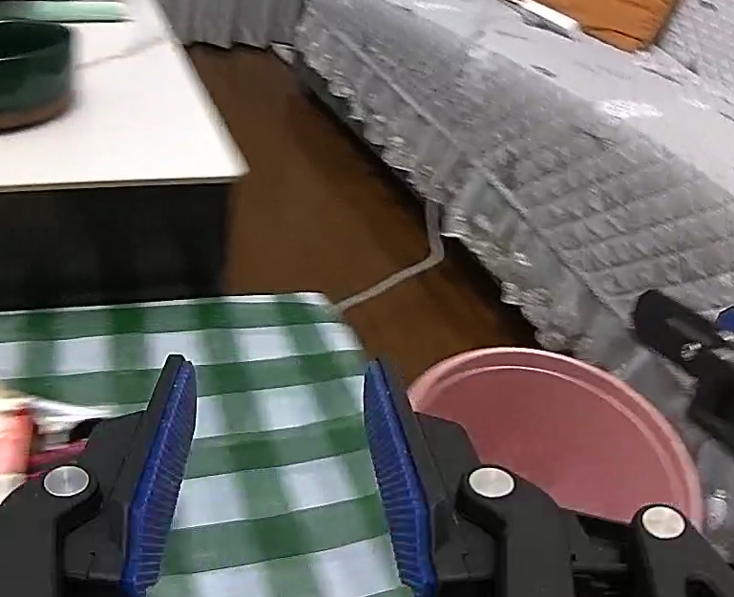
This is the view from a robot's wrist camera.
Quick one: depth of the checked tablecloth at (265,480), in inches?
Approximately 12.1 in
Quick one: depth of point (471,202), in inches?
Approximately 38.8 in
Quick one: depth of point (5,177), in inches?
Approximately 12.2 in
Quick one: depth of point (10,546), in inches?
Approximately 2.4 in
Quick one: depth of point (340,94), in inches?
Approximately 55.6 in
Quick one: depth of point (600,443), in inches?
Approximately 19.3 in
